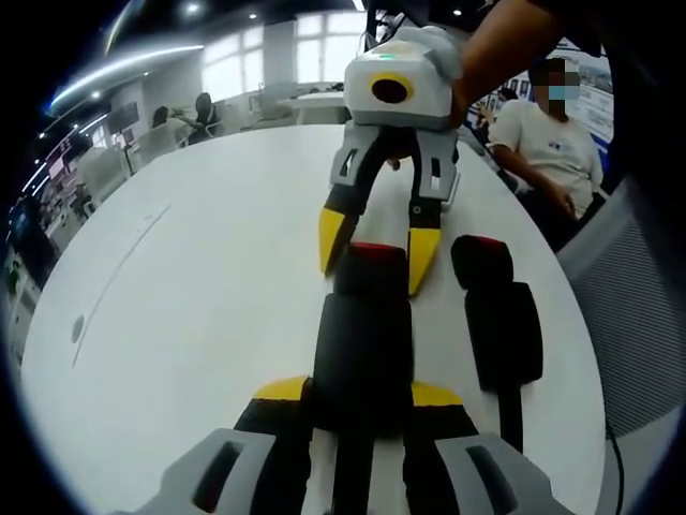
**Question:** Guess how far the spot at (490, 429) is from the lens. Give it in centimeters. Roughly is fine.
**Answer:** Close to 10 cm.

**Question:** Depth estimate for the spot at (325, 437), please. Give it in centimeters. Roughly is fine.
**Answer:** Close to 10 cm.

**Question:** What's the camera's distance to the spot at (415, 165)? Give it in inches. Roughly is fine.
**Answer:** Maybe 7 in.

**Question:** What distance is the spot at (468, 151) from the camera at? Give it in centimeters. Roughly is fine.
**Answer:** 48 cm or so.

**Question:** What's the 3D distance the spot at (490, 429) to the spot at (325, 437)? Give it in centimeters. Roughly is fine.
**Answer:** Just about 10 cm.

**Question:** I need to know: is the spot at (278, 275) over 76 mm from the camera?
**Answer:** Yes.

